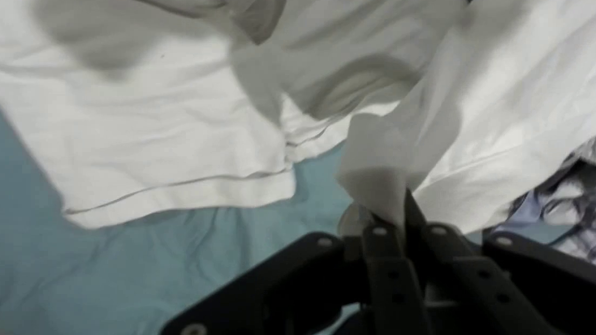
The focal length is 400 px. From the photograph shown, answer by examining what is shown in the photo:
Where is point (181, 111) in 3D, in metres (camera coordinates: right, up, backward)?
(-0.113, 0.054, -0.394)

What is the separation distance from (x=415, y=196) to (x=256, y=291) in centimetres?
9.0

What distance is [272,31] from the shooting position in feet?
1.226

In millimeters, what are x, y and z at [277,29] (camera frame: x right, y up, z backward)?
(-19, 128, -372)

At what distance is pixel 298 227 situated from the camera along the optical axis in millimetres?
543

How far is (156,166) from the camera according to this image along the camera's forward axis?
417 mm

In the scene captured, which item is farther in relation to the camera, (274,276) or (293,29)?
(293,29)

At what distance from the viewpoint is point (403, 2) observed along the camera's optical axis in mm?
354

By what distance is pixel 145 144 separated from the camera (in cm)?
40.7

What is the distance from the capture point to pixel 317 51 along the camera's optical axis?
0.379 m

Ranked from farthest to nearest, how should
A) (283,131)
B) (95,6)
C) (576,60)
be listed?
(283,131), (95,6), (576,60)

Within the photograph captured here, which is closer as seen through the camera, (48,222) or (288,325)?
(288,325)

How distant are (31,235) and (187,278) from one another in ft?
0.674

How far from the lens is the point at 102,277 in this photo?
0.577 meters

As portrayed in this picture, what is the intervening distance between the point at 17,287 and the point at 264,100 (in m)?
0.469

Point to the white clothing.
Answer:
(542, 102)

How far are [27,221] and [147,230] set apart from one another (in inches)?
5.52

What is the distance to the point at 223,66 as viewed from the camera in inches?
14.95
